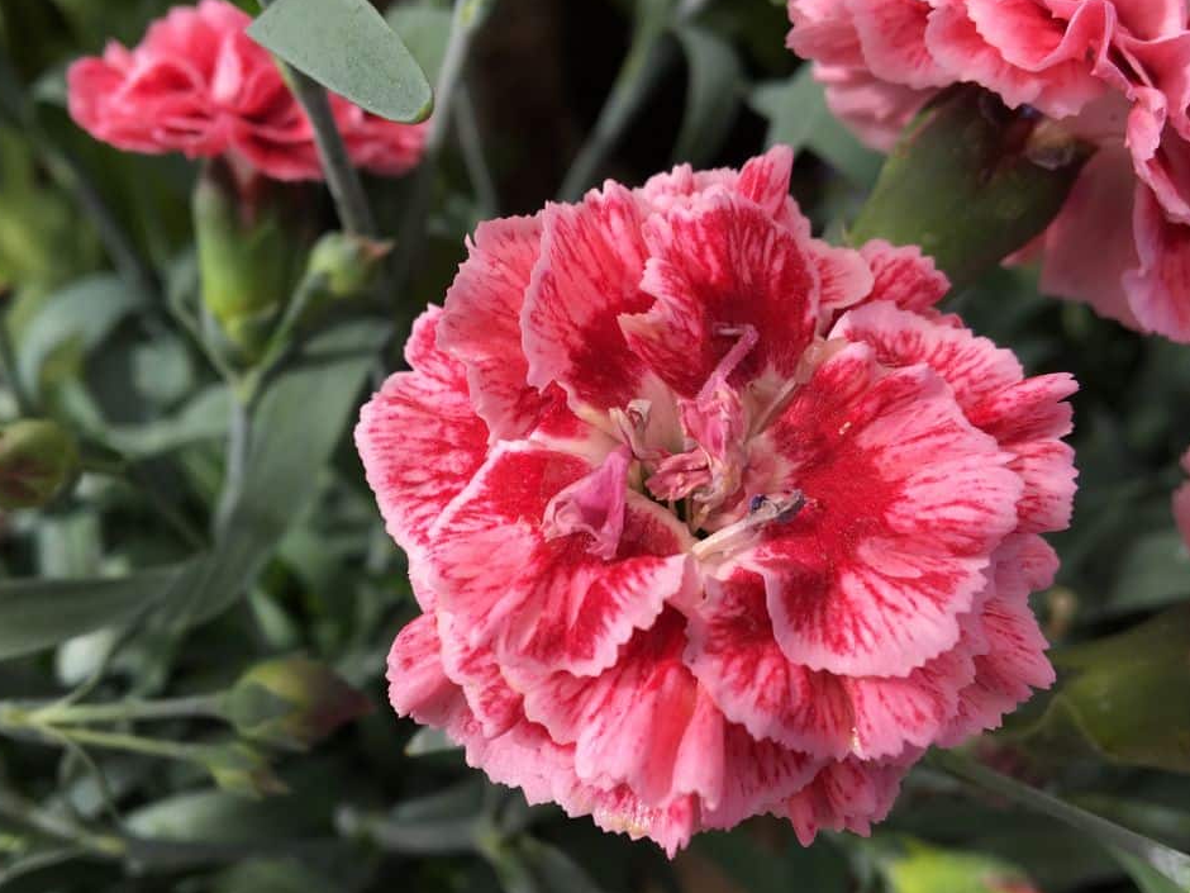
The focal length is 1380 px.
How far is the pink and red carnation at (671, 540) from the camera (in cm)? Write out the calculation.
Endpoints: (368, 473), (1078, 473)
Physical size: about 5.2 cm
Size in the image = 1078 - 368 = 710 px
Depth = focal length * physical size / size in the image = 1380 * 5.2 / 710 = 10.1 cm
